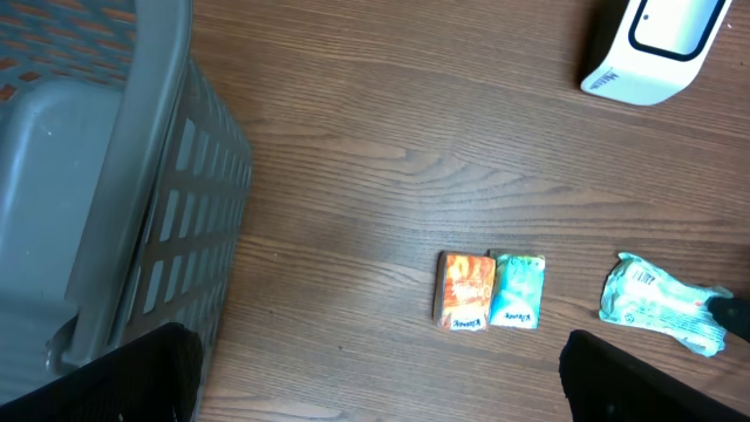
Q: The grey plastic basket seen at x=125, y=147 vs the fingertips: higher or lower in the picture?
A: The grey plastic basket seen at x=125, y=147 is higher in the picture.
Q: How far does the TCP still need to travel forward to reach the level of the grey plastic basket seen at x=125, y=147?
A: Looks like 0.041 meters.
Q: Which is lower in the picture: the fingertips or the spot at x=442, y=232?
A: In the picture, the fingertips appear lower than the spot at x=442, y=232.
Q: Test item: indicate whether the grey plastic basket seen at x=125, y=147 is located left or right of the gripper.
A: Looks like left.
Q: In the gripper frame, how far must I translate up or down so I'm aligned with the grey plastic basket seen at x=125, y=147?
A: Roughly 0.039 meters up.
